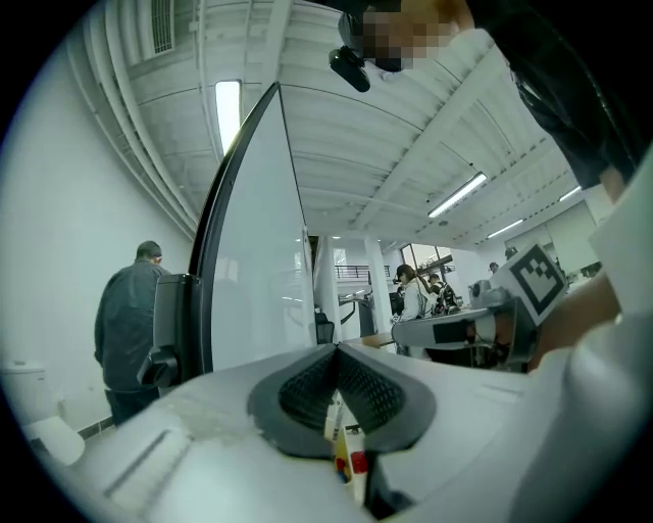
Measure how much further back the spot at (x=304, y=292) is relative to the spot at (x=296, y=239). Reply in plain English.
The depth of the spot at (x=304, y=292) exceeds that of the spot at (x=296, y=239) by 143 mm.
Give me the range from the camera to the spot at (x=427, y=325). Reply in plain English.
The spot at (x=427, y=325) sits 132 mm from the camera.
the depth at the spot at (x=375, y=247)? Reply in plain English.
Seen from the camera, the spot at (x=375, y=247) lies at a depth of 3176 mm.
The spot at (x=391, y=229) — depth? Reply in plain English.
The z-distance from the camera to the spot at (x=391, y=229) is 3465 mm.
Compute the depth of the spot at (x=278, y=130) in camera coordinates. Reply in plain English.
The distance from the camera to the spot at (x=278, y=130) is 329 mm.
